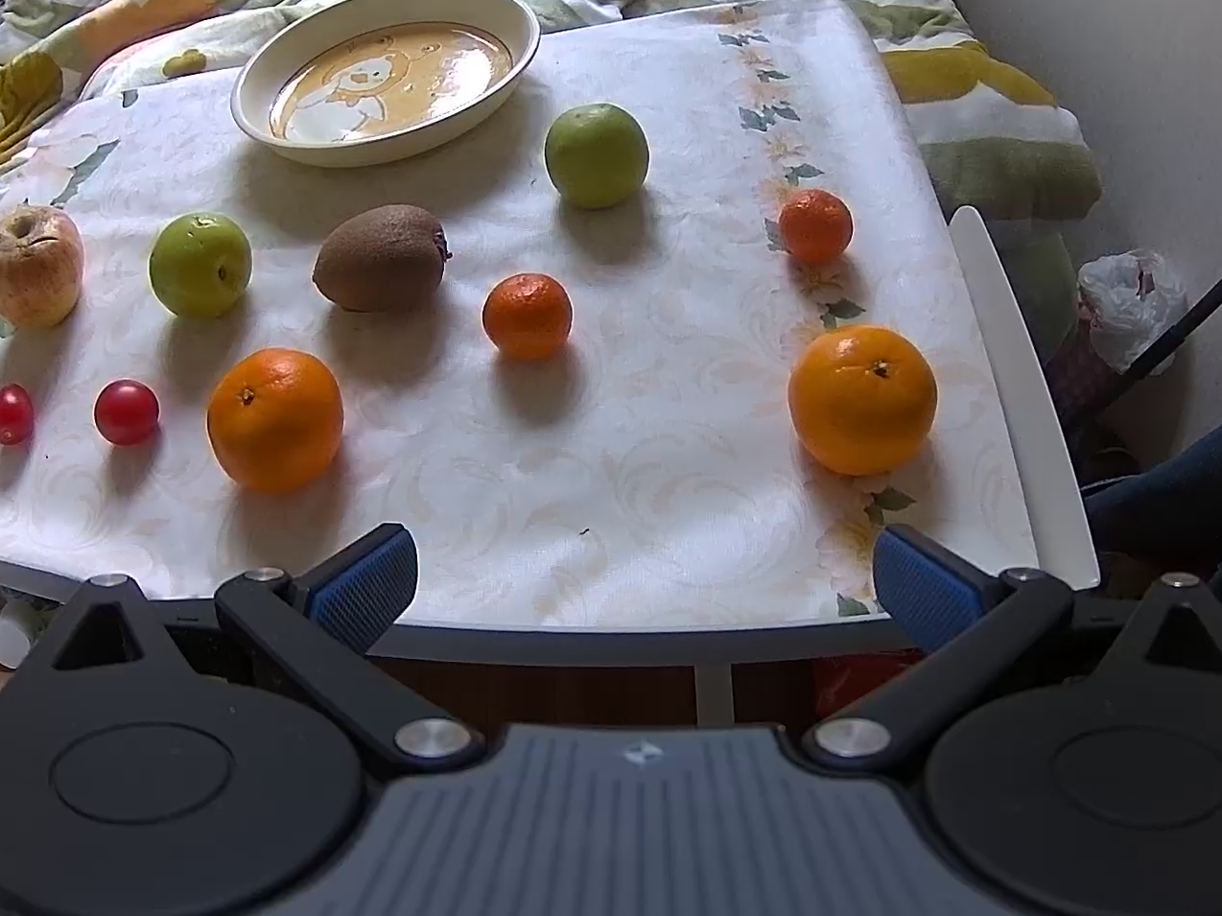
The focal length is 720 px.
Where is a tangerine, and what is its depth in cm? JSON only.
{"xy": [526, 315], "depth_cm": 28.4}
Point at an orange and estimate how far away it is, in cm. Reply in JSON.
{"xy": [861, 388], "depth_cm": 24.5}
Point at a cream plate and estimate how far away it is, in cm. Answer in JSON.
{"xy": [392, 72], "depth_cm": 42.4}
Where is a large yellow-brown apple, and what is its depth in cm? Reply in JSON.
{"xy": [31, 254], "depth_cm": 27.1}
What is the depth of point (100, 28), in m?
0.76
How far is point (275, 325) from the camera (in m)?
0.31
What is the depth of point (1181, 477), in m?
0.35
